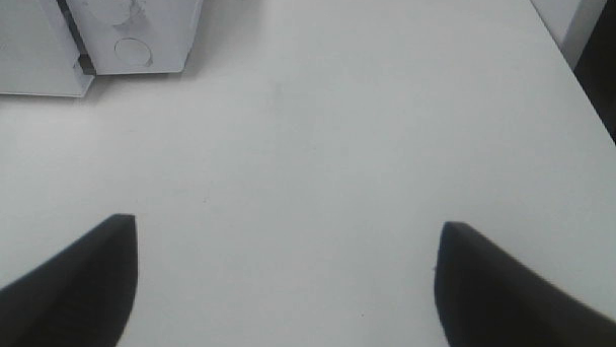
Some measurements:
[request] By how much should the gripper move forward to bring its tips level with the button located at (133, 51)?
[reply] Along where the gripper points, the separation between its tips and the button located at (133, 51) is 0.401 m.
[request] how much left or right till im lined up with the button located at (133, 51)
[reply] Measured sideways from the fingers, the position of the button located at (133, 51) is 0.150 m to the left.
